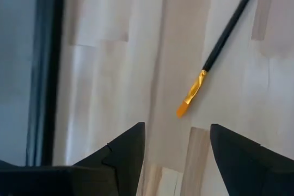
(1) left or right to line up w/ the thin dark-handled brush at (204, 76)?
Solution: right
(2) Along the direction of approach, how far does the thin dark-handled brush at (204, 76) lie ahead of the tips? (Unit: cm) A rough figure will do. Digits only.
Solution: 8
